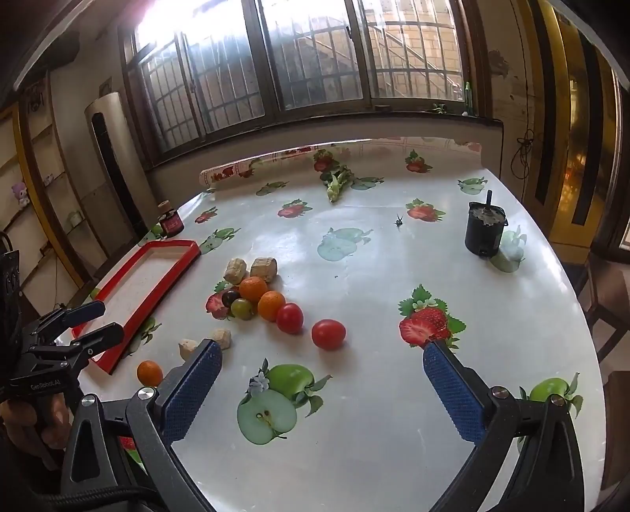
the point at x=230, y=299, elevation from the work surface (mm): 17
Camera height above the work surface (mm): 176
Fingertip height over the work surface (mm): 68
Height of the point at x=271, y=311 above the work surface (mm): 20
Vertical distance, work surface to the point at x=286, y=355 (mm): 0
